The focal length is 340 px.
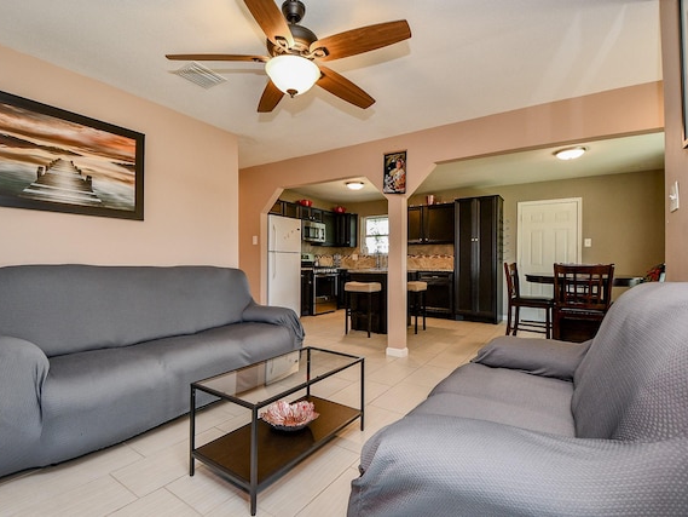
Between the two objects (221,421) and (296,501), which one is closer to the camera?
(296,501)

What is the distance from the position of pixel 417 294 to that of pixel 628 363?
4.83 m

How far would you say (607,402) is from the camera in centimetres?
94

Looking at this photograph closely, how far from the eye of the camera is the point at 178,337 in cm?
257

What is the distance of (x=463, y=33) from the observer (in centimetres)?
217

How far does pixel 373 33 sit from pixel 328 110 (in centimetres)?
159

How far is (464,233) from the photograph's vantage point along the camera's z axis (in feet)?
19.9

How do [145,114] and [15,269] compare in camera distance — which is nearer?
[15,269]

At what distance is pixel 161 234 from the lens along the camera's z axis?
10.2ft

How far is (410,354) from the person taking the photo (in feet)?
12.7

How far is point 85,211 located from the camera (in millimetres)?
2565

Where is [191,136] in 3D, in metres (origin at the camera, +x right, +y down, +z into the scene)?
(-1.55, -1.24, 3.40)

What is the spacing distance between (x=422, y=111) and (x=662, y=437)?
315 cm

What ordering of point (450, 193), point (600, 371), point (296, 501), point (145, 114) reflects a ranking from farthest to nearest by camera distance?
point (450, 193)
point (145, 114)
point (296, 501)
point (600, 371)

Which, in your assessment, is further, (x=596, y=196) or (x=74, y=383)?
(x=596, y=196)

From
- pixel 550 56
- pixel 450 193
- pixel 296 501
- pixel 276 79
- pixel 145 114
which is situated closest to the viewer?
pixel 296 501

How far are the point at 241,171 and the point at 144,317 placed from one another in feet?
10.7

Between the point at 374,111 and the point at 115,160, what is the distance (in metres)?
2.32

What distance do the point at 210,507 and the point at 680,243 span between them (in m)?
2.31

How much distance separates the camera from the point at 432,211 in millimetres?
6534

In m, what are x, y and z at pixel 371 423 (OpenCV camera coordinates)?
(0.17, 1.05, 2.19)

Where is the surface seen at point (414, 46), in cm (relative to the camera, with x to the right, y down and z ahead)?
(46, -141, 230)

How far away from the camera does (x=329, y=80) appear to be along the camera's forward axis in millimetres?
2176
